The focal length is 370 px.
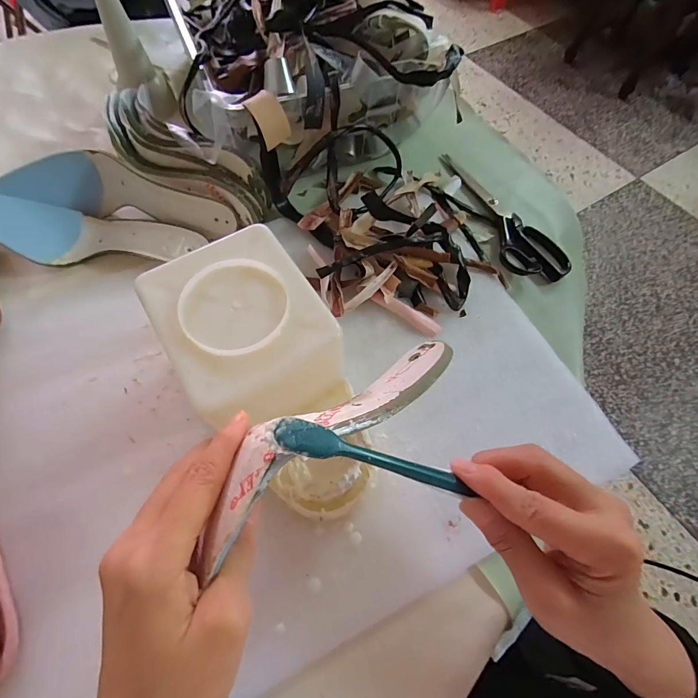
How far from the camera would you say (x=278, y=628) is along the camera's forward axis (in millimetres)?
251

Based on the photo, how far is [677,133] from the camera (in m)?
1.616

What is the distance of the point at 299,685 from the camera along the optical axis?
0.244 metres

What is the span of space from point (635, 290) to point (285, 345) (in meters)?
1.455

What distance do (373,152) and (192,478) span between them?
438 mm

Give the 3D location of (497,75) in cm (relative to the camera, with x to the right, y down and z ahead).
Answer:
(72.1, -132.5, 180.1)

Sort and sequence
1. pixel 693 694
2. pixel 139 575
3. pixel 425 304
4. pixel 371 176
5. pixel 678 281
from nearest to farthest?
pixel 139 575 → pixel 693 694 → pixel 425 304 → pixel 371 176 → pixel 678 281

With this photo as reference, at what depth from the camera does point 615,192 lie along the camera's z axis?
146.7cm

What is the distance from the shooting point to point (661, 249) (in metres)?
1.324

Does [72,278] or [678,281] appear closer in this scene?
[72,278]

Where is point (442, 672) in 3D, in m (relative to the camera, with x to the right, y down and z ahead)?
(0.064, 0.219, 0.252)

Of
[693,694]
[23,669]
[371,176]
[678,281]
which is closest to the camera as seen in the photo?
[693,694]

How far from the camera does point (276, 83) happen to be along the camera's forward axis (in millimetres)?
347

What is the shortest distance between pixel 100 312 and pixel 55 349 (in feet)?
0.160

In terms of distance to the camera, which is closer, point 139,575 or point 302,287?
point 139,575

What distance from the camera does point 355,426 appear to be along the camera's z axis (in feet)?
0.641

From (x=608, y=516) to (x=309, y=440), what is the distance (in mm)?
148

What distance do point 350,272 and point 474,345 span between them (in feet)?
0.459

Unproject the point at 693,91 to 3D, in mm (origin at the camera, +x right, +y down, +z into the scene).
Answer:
(1746, -1302, 1881)

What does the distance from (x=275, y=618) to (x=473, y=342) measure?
272mm

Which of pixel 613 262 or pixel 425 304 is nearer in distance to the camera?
pixel 425 304

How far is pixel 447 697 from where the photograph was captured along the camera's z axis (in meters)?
0.246

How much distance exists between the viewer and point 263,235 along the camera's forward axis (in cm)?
25.8
